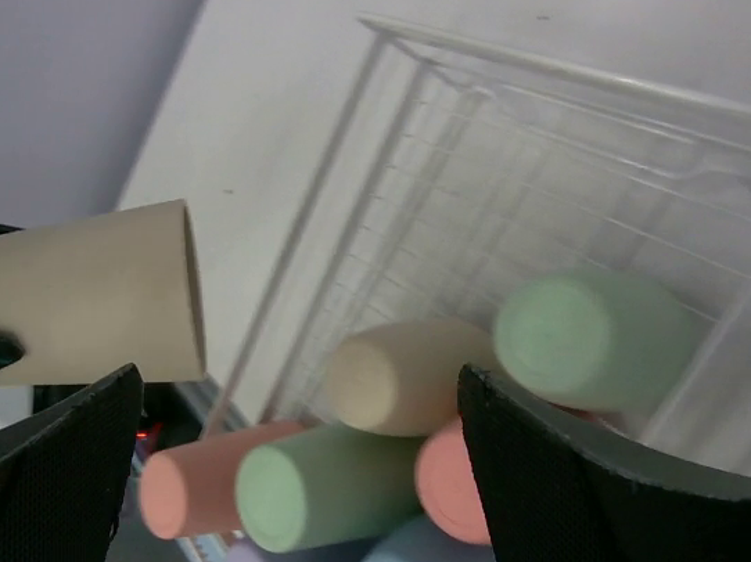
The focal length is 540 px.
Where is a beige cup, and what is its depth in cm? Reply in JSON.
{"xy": [96, 294], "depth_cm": 21.8}
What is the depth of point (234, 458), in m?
0.405
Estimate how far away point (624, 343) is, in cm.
22.0
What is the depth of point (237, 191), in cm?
61.3
